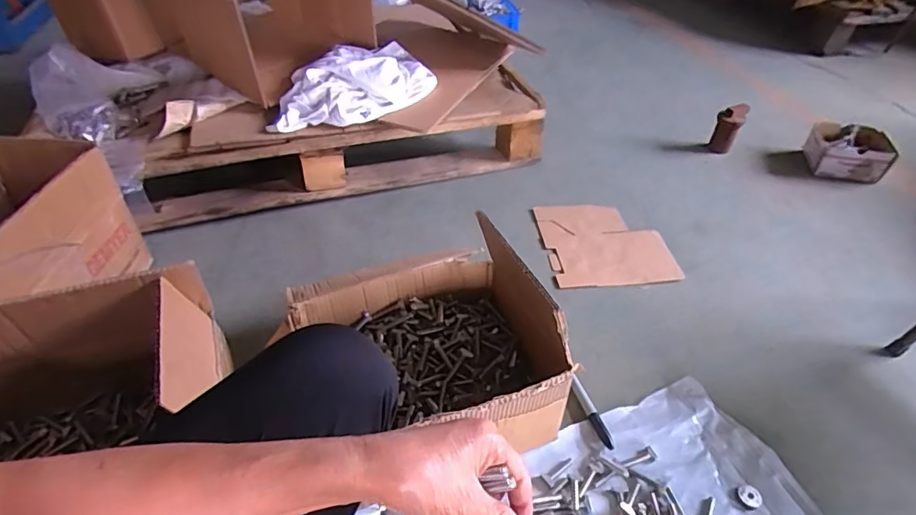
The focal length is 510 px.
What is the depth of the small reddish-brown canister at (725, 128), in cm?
135.9
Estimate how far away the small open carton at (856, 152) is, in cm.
131.3
